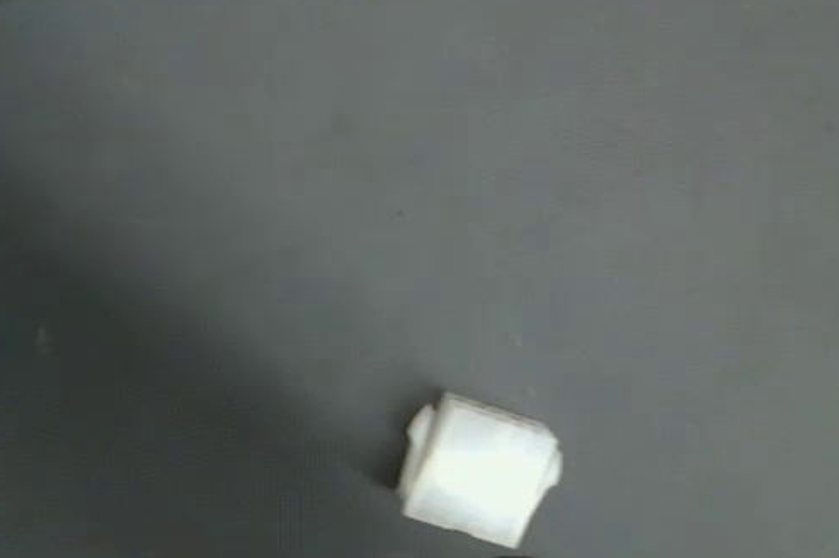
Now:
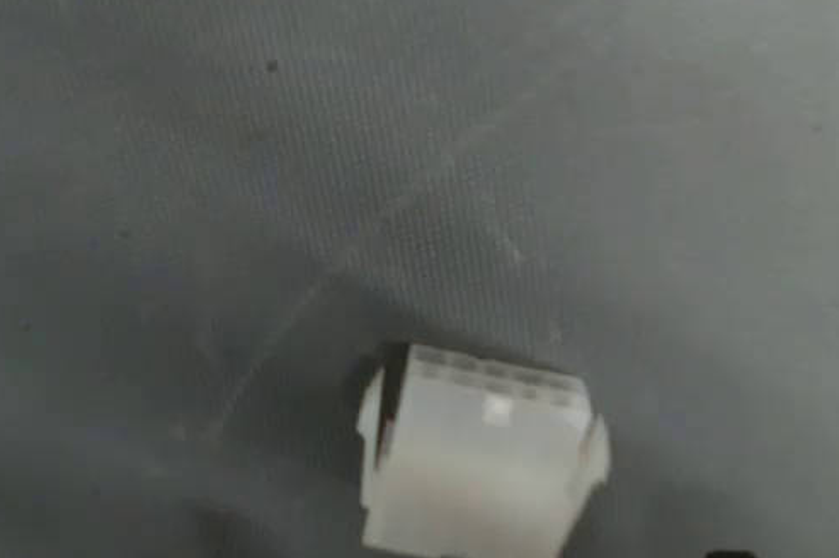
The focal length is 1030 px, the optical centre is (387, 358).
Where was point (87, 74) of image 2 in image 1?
[282, 195]
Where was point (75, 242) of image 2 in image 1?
[244, 298]
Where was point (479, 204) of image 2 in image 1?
[500, 306]
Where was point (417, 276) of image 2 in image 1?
[456, 346]
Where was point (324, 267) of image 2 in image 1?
[399, 334]
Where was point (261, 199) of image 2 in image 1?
[370, 286]
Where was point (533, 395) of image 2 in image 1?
[521, 427]
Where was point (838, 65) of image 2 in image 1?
[704, 254]
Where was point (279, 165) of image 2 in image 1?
[387, 267]
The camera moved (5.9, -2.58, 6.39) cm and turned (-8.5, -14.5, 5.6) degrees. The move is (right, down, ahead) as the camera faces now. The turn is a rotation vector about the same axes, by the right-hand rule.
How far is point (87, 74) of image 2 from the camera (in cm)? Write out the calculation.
Match in image 1: (282, 195)
Lens distortion: small
With the camera's turn undone = (282, 195) rotated by (8.5, 14.5, -5.6) degrees = (521, 30)
Disparity in x = 521 − 87 = 434 px
Pixels from centre = 521 − 387 = 134 px
Depth = (focal length × move right − pixels from centre × move ahead) / disparity = (1030 × 5.9 − 134 × 6.39) / 434 = (6077 − 856.26) / 434 = 5220.74 / 434 = 12.0 cm
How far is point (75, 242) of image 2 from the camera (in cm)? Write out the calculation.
Match in image 1: (244, 298)
Lens distortion: small
With the camera's turn undone = (244, 298) rotated by (8.5, 14.5, -5.6) degrees = (493, 144)
Disparity in x = 493 − 75 = 418 px
Pixels from centre = 493 − 387 = 106 px
Depth = (focal length × move right − pixels from centre × move ahead) / disparity = (1030 × 5.9 − 106 × 6.39) / 418 = (6077 − 677.34) / 418 = 5399.66 / 418 = 12.9 cm
